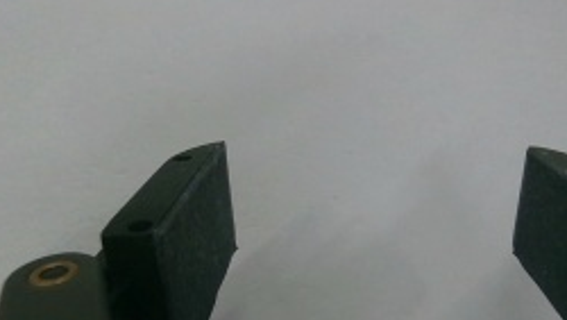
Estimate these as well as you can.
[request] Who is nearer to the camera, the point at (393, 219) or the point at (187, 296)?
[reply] The point at (187, 296).
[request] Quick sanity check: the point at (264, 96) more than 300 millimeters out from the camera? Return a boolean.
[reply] False
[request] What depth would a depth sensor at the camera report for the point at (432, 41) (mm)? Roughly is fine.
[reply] Approximately 163 millimeters.
